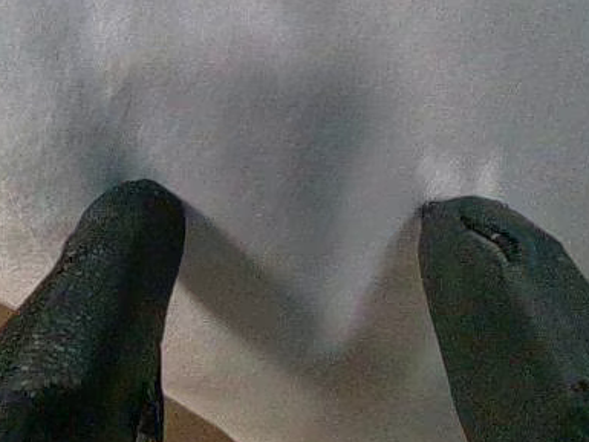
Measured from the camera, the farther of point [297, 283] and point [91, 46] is point [297, 283].
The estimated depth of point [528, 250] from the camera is 7.9 centimeters.
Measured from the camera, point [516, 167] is 10.9 centimeters away.
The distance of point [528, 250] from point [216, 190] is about 4.8 centimeters.
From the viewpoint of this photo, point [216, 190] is 10.1 centimeters away.
